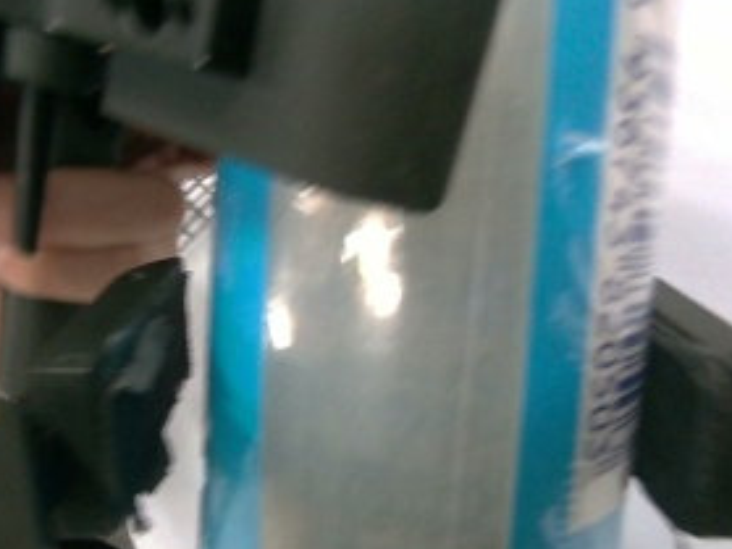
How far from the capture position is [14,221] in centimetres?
8.6

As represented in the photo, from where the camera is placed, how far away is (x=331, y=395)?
7.8 centimetres

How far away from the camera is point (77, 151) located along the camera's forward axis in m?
0.104

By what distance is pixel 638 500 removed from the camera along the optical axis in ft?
0.532

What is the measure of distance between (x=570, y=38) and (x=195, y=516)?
0.223 metres

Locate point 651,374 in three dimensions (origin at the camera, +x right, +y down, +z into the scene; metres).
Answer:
(0.043, 0.015, 0.089)

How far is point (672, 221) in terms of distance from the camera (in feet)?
0.646

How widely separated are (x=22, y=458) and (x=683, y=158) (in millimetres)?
217

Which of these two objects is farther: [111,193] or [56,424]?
[111,193]

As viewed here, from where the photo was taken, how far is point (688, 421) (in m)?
0.082

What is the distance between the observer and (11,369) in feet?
0.396

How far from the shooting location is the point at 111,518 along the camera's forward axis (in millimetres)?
81

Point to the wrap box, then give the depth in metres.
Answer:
(418, 342), 0.074 metres

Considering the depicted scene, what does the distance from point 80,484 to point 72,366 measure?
0.018m

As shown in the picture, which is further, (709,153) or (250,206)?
(709,153)

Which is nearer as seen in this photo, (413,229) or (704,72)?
(413,229)

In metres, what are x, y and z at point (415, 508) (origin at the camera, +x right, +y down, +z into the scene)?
(0.007, 0.032, 0.078)
